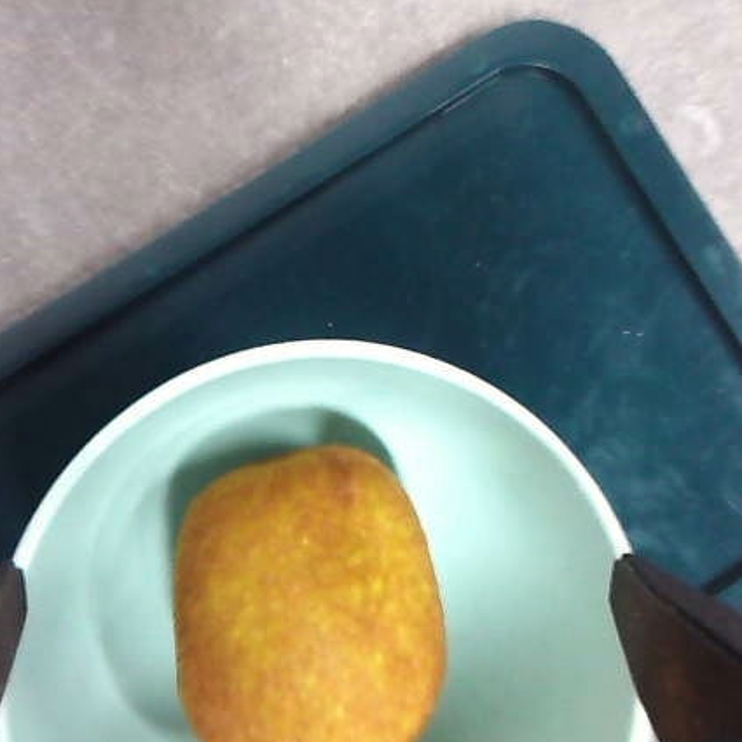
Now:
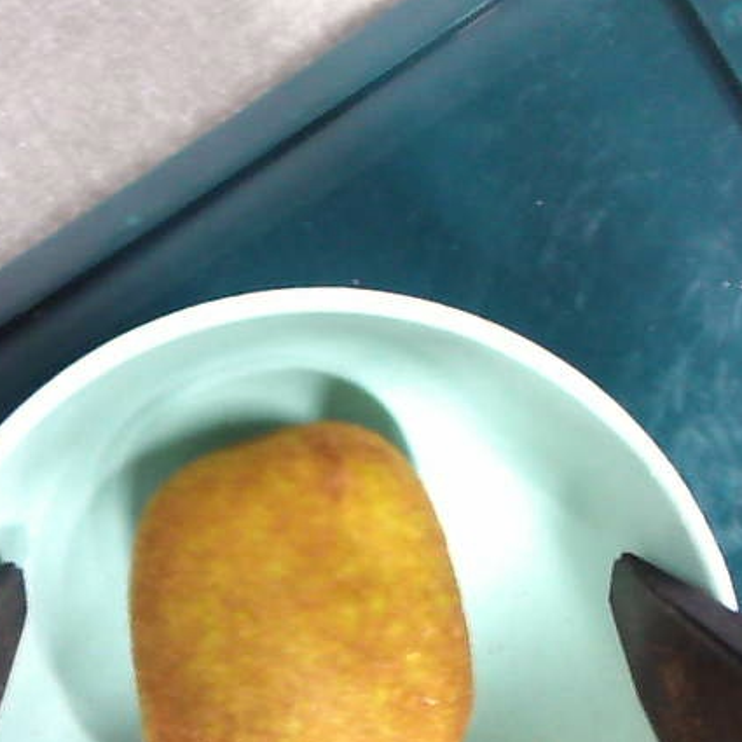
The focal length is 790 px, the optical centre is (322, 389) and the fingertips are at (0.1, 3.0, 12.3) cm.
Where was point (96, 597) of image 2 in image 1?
[140, 582]
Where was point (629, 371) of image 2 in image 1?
[549, 399]
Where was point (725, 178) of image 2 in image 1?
[624, 249]
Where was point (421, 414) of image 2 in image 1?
[404, 438]
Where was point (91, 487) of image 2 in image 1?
[138, 497]
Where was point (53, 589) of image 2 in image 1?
[106, 576]
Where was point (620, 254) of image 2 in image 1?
[542, 306]
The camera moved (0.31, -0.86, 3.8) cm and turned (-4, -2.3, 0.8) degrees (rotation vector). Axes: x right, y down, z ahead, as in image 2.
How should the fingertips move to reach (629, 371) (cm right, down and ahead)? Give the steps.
Same point in image 1: (549, 399)
Lens distortion: small
With the camera's turn undone = (549, 399) rotated by (4, 2.3, -0.8) degrees = (584, 340)
Disparity in x = 584 - 629 = -45 px
Pixels from centre = 584 - 322 = 262 px
Depth = (focal length × move right - pixels from centre × move ahead) / disparity = (790 × 0.31 - 262 × 3.8) / (-45) = (244.9 - 995.6) / (-45) = -750.7 / (-45) = 16.7 cm
Right of the camera = (x - centre x) × depth / focal length = (629 - 322) × 16.7 / 790 = 6.5 cm
Down from the camera = (y - centre y) × depth / focal length = (371 - 389) × 16.7 / 790 = -0.4 cm
Offset = (right, down, depth) - fingertips = (6.5, -0.4, 16.7) - (0.1, 3.0, 12.3) = (6.4, -3.4, 4.4) cm
Would the fingertips close on that exact spot? no
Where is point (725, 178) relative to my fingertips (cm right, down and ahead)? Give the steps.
Same point in image 1: (624, 249)
Lens distortion: small
With the camera's turn undone = (624, 249) rotated by (4, 2.3, -0.8) degrees = (663, 184)
Disparity in x = 663 - 725 = -62 px
Pixels from centre = 663 - 322 = 341 px
Depth = (focal length × move right - pixels from centre × move ahead) / disparity = (790 × 0.31 - 341 × 3.8) / (-62) = (244.9 - 1295.8) / (-62) = -1050.9 / (-62) = 17.0 cm
Right of the camera = (x - centre x) × depth / focal length = (725 - 322) × 17.0 / 790 = 8.7 cm
Down from the camera = (y - centre y) × depth / focal length = (178 - 389) × 17.0 / 790 = -4.5 cm
Offset = (right, down, depth) - fingertips = (8.7, -4.5, 17.0) - (0.1, 3.0, 12.3) = (8.6, -7.5, 4.7) cm
Would the fingertips close on that exact spot? no
